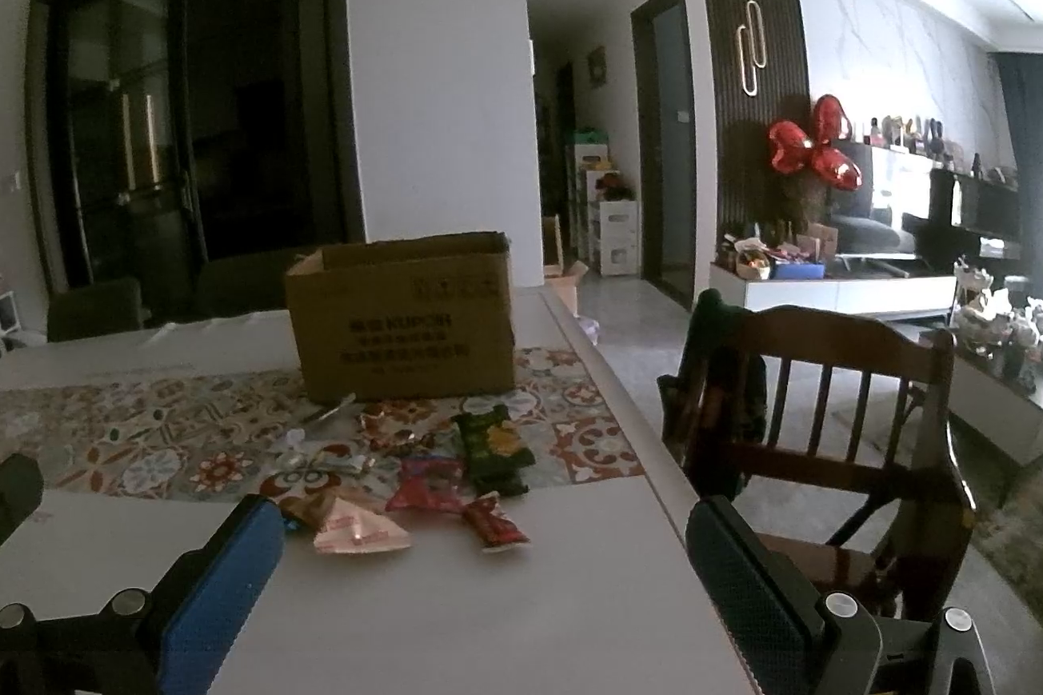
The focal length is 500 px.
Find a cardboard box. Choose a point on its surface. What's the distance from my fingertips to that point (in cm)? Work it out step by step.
Where the fingertips would meet: at (490, 487), depth ~ 12.9 cm
Cardboard box: at (401, 321), depth ~ 49.0 cm
Forward = object depth - fingertip depth = 49.0 - 12.9 = 36.1 cm
Right of the fingertips ~ -8.5 cm
Down from the fingertips ~ -6.7 cm
Distance = sqrt(forward**2 + right**2 + down**2) = sqrt(36.1**2 + (-8.5)**2 + (-6.7)**2) = 37.7 cm
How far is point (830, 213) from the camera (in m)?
2.277
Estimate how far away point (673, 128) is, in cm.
293.1
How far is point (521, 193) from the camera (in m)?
1.597
